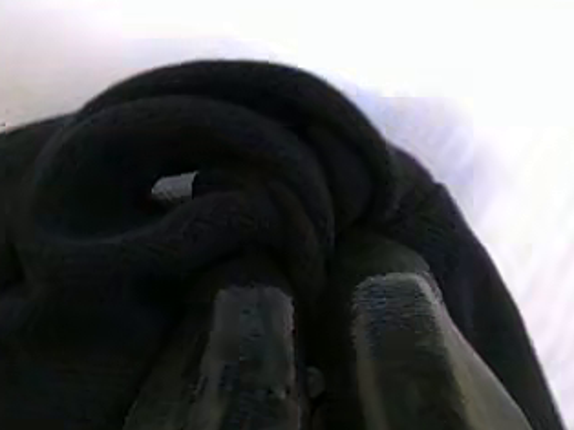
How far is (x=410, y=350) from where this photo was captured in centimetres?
6.4

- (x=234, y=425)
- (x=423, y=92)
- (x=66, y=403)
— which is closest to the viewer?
(x=234, y=425)

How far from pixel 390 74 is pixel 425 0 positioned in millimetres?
21

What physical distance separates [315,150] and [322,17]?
4.9 centimetres

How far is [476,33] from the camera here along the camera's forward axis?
154 millimetres

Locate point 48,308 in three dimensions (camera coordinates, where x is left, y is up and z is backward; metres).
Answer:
(0.027, -0.011, -0.083)

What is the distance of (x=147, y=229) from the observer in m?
0.085

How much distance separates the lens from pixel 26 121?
10.9cm

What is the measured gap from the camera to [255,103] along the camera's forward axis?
0.347 ft

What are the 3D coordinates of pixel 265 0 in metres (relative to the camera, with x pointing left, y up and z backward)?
(0.004, 0.038, -0.132)

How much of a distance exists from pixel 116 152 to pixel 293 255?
31 mm

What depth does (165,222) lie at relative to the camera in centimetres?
8.6

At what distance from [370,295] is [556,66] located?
4.11 inches

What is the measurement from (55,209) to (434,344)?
5.3cm

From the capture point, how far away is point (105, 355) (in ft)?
0.268

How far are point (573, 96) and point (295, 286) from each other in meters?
0.101

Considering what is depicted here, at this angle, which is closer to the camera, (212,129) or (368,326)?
(368,326)

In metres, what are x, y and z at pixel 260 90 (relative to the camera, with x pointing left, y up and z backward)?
(0.004, 0.018, -0.107)

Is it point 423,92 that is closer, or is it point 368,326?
point 368,326

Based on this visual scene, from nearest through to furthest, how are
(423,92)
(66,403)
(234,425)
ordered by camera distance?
(234,425) < (66,403) < (423,92)

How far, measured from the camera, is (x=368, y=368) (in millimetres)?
63

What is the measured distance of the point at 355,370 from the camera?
6.4 centimetres
